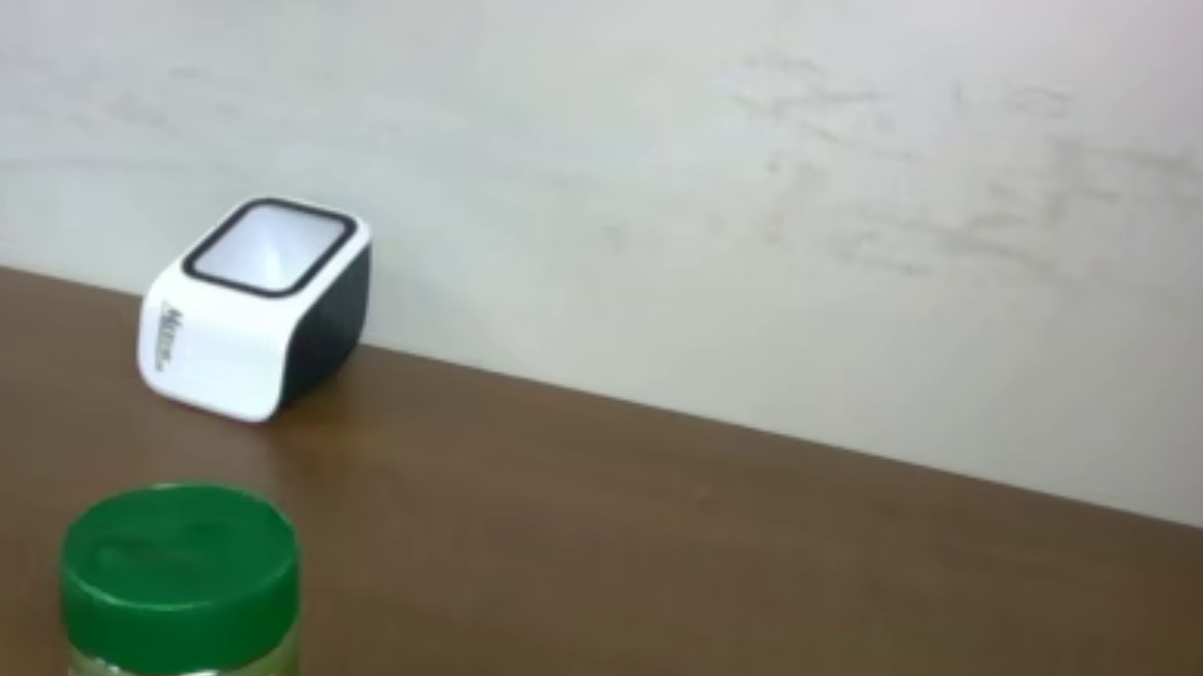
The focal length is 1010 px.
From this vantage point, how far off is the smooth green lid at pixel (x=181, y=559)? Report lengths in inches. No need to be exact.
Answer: About 11 inches.
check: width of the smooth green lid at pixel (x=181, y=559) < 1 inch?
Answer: no
